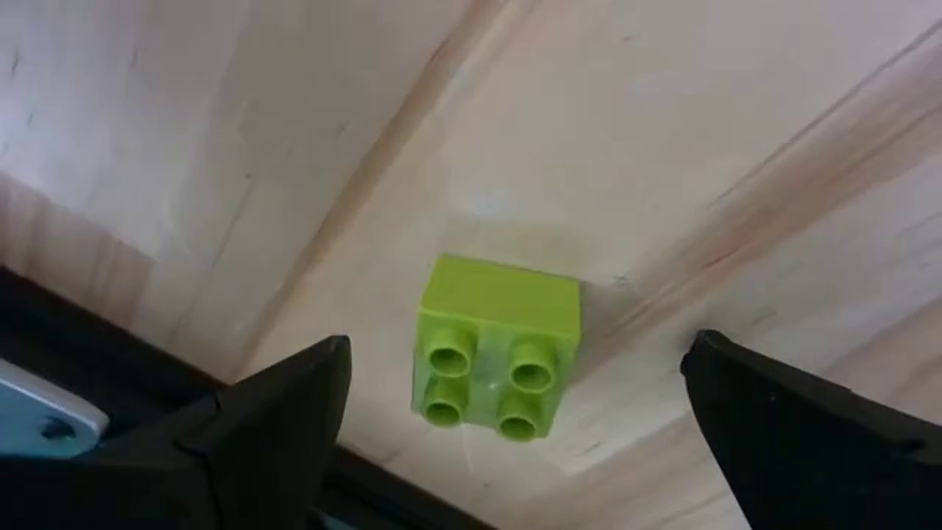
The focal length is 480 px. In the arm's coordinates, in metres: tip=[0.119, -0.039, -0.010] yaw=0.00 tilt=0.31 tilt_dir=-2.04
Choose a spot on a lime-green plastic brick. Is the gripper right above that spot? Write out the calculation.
Lime-green plastic brick: pixel (498, 311)
Going straight down, the gripper lands at: (519, 352)
Offset right in the picture ≈ -0.004 m
Offset up in the picture ≈ 0.019 m
Picture right, in the arm's axes = (cos(yaw), sin(yaw)) = (cos(0.00), sin(0.00)) = (1.000, 0.000)
Picture up, in the arm's axes = (-sin(yaw), cos(yaw)) = (0.000, 1.000)
Move = offset right × picture right + offset up × picture up = -0.004 × (1.000, 0.000) + 0.019 × (0.000, 1.000) = (-0.004, 0.019) m
New position = tip + move = (0.119, -0.039) + (-0.004, 0.019) = (0.115, -0.020) m
Distance to move = √((-0.004)² + 0.019²) = 0.019 m
Lined up (within 0.02 m)? 0.019 < 0.02, so yes
